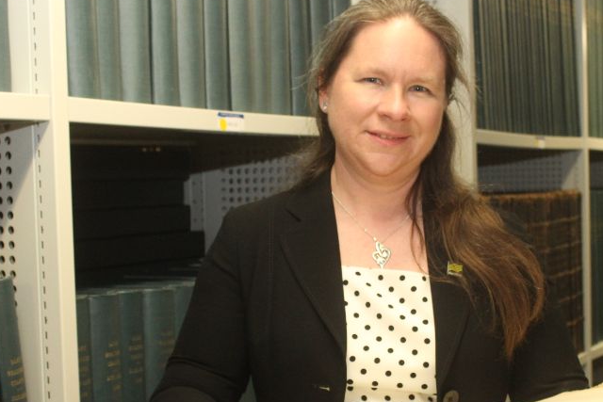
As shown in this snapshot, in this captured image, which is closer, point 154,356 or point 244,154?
point 154,356

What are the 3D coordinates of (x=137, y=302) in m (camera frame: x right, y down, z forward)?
(-0.24, 0.15, 1.33)

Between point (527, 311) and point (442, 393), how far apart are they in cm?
19

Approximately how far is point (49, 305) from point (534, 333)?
68cm

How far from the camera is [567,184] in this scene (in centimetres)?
252

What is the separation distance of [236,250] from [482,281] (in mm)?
353

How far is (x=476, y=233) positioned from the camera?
1.33 metres

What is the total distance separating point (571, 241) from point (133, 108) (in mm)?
1475

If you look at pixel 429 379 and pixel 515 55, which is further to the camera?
pixel 515 55

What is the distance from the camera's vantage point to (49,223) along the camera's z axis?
1118mm

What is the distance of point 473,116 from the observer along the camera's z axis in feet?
6.23

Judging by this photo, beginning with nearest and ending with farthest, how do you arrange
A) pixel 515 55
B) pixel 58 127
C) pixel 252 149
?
pixel 58 127
pixel 252 149
pixel 515 55

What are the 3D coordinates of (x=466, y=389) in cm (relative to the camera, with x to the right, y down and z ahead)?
(23, 26, 123)

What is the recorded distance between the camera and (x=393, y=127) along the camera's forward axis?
49.4 inches

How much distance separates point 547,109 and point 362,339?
4.28ft

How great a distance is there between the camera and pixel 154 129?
137cm

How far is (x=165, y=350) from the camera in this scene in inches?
53.8

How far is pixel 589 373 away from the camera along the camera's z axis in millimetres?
2492

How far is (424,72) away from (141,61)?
397mm

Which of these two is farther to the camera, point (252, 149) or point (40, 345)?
point (252, 149)

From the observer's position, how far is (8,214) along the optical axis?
3.79 feet

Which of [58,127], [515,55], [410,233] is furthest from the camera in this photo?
[515,55]

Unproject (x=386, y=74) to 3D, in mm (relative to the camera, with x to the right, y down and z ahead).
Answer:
(119, -175, 1265)
